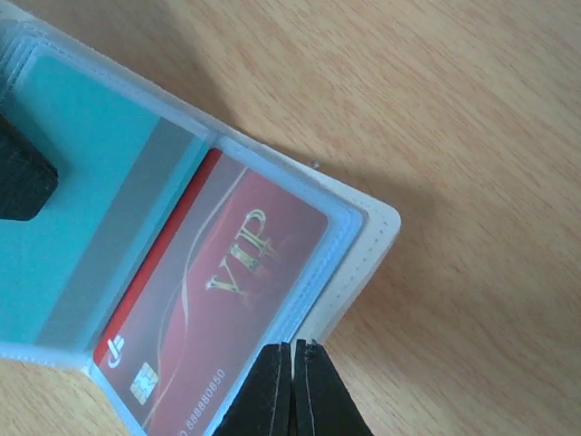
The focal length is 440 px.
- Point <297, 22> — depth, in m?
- 0.152 m, roughly.
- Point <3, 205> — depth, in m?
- 0.112 m, roughly.
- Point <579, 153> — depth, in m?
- 0.135 m, roughly.
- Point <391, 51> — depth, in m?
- 0.146 m, roughly.
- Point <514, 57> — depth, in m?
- 0.139 m, roughly.
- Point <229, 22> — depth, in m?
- 0.157 m, roughly.
